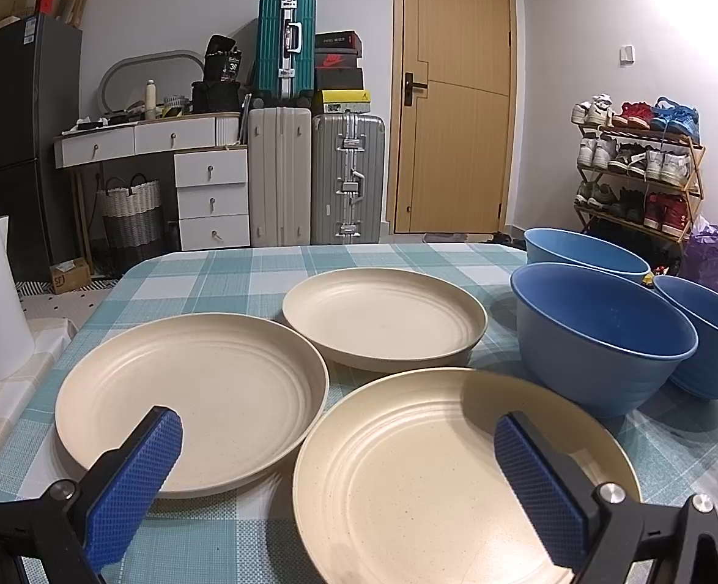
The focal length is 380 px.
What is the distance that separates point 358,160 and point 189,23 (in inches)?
60.68

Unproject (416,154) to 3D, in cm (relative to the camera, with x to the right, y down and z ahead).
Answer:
(45.6, -106.4, 275.5)

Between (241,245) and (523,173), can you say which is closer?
(241,245)

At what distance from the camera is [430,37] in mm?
2365

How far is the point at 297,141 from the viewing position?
1.92 m

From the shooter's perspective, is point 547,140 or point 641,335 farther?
point 547,140

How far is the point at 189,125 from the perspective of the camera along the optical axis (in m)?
1.72

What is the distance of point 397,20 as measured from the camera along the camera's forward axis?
225.8 cm

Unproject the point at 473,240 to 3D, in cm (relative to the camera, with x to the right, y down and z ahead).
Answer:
(95.5, -42.7, 301.8)

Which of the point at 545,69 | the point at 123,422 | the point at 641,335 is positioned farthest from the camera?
the point at 545,69

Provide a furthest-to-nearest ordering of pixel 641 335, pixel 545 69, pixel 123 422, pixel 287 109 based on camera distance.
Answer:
1. pixel 545 69
2. pixel 287 109
3. pixel 641 335
4. pixel 123 422

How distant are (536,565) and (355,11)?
295.7 cm

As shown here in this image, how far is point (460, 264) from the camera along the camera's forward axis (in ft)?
2.18

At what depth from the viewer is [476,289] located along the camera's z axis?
55.9 centimetres

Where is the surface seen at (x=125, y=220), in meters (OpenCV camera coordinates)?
(-1.333, -0.422, 1.820)

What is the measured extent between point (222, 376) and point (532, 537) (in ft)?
0.92

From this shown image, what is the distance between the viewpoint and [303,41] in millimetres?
1767

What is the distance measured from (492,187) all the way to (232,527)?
326.1cm

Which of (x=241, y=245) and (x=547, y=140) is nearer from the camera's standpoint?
(x=241, y=245)

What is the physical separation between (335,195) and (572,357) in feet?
6.47

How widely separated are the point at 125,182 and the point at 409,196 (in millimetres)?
2108

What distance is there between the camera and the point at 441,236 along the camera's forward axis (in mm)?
3017

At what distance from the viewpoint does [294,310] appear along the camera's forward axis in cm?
41.5
